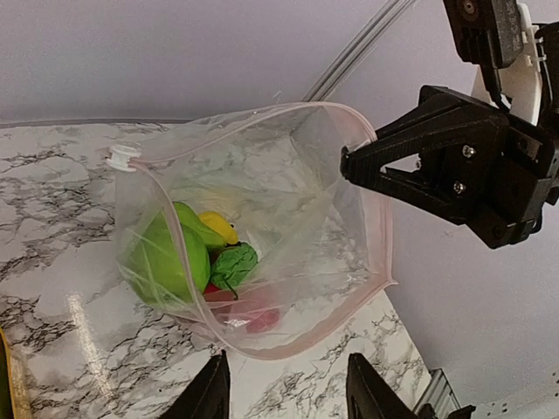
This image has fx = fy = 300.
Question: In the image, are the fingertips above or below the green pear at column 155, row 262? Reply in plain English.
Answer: In the image, the fingertips are below the green pear at column 155, row 262.

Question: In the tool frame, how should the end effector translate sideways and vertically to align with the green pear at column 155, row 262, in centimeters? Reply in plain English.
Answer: To line the gripper up with the green pear at column 155, row 262 in its own frame, it should move 10.9 centimetres left and 4.3 centimetres down.

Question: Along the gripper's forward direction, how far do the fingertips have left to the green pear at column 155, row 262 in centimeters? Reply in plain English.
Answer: The gripper's remaining advance to be level with the green pear at column 155, row 262 is 12.7 centimetres.

